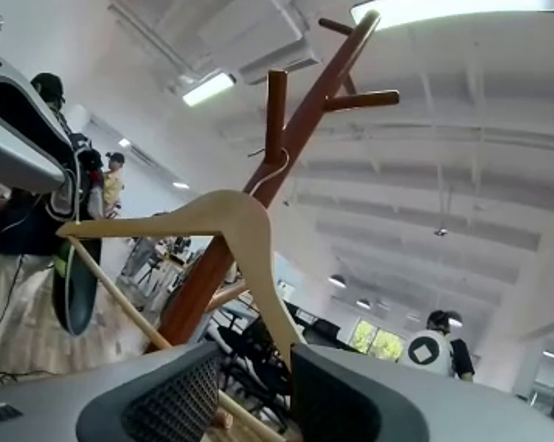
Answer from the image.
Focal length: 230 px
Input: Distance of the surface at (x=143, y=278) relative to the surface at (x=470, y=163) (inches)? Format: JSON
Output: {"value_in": 216.1}
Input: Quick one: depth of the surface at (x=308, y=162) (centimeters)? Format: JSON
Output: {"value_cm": 439.4}
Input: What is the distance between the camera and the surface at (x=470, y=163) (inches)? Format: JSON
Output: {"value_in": 98.8}
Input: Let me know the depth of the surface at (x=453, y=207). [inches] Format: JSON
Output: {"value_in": 127.7}
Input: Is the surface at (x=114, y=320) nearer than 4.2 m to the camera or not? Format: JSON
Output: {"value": true}
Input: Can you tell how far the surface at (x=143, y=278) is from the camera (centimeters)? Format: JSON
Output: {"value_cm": 394.1}
